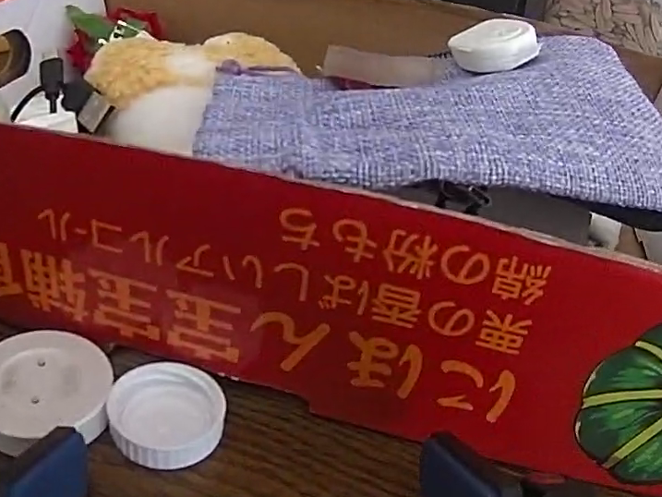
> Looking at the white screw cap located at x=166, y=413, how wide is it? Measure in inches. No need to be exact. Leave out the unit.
1
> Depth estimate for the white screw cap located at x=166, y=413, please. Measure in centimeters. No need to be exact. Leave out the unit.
17
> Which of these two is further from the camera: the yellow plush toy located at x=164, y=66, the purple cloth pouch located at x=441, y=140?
yellow plush toy
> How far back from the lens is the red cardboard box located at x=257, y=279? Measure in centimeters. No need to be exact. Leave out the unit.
16
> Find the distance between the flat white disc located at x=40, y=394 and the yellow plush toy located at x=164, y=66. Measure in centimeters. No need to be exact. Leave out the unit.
13
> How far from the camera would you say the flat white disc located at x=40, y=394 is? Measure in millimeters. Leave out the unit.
172
